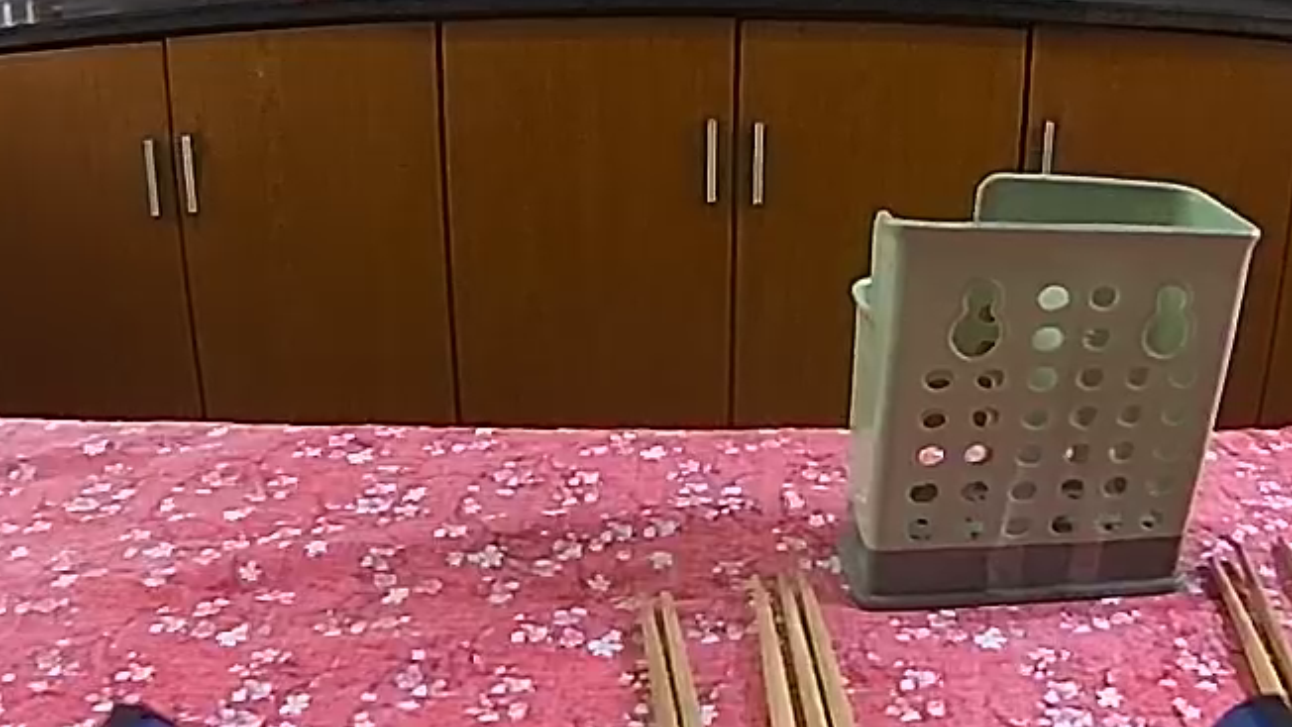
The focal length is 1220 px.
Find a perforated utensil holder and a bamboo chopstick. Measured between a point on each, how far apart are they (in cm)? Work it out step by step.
Perforated utensil holder: at (1049, 343), depth: about 39.8 cm
Bamboo chopstick: at (773, 664), depth: about 39.2 cm
Gap in the image plane: about 14.1 cm
Depth gap = 39.8 - 39.2 = 0.6 cm
Straight-line distance = sqrt(gap in the image plane^2 + depth gap^2) = sqrt(14.1^2 + 0.6^2) = 14.1 cm
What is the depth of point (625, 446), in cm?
55.1
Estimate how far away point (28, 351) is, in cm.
165.7
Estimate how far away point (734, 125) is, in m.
1.556
